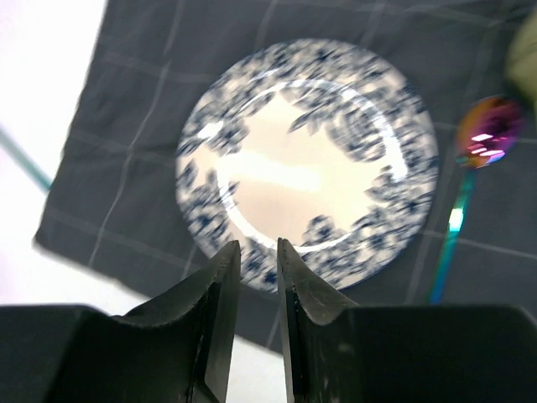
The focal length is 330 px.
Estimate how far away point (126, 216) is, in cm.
33.0
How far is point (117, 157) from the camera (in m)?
0.334
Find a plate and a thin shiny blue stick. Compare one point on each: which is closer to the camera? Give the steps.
Plate: at (308, 146), depth ≈ 29.0 cm
Thin shiny blue stick: at (461, 203), depth ≈ 26.4 cm
Comparison: 26.4 < 29.0
Closer: thin shiny blue stick
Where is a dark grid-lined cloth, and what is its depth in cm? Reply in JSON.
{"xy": [112, 218], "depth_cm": 33.3}
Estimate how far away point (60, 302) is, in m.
0.344
